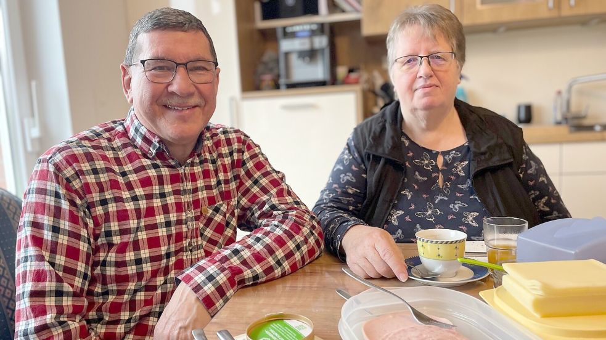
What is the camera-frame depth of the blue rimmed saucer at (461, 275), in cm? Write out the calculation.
Opposite edges: (406, 260), (490, 273)
True size across the line of sight ≈ 16.7 cm
Apparent size = sqrt((490 - 406)^2 + (273 - 260)^2) = 85 px
Focal length ≈ 470 px
Depth = focal length * true size / apparent size = 470 * 16.7 / 85 = 92.3 cm
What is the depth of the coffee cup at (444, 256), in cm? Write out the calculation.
Opposite edges: (417, 251), (465, 251)
True size across the line of sight ≈ 9.3 cm
Apparent size = 465 - 417 = 48 px
Depth = focal length * true size / apparent size = 470 * 9.3 / 48 = 91.1 cm
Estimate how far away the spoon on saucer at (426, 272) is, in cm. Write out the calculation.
Opposite edges: (410, 270), (439, 275)
True size across the line of sight ≈ 6.0 cm
Apparent size = sqrt((439 - 410)^2 + (275 - 270)^2) = 29 px
Depth = focal length * true size / apparent size = 470 * 6.0 / 29 = 97.2 cm
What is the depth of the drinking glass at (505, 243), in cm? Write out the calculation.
Opposite edges: (500, 216), (500, 264)
True size across the line of sight ≈ 9.6 cm
Apparent size = 264 - 216 = 48 px
Depth = focal length * true size / apparent size = 470 * 9.6 / 48 = 94.0 cm
